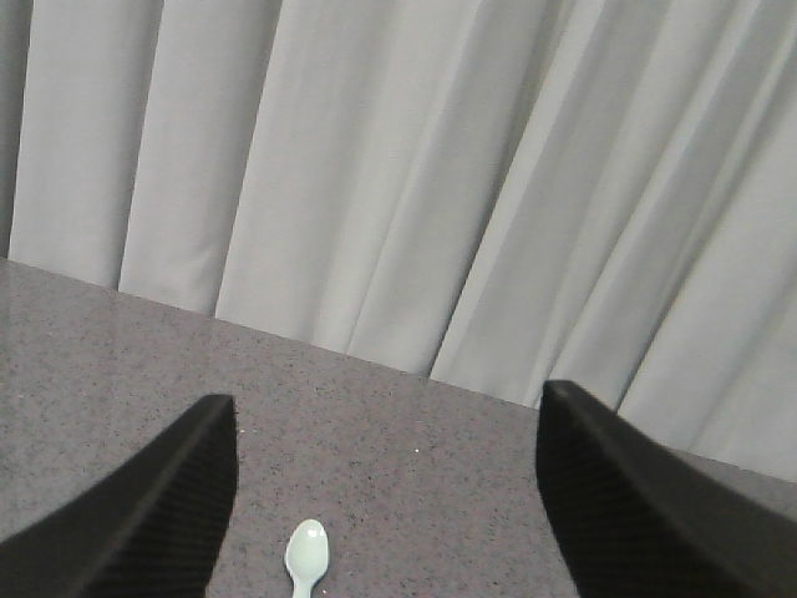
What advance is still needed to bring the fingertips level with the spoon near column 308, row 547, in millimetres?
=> Still 264 millimetres.
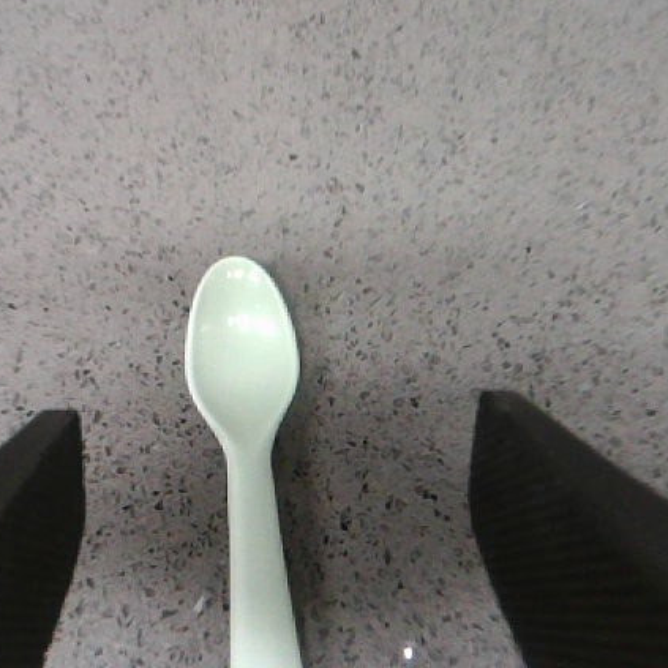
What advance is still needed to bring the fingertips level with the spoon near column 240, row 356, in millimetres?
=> Still 101 millimetres.
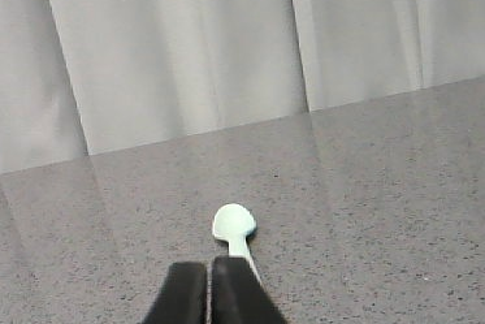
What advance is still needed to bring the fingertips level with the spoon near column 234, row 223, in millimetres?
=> Still 323 millimetres.
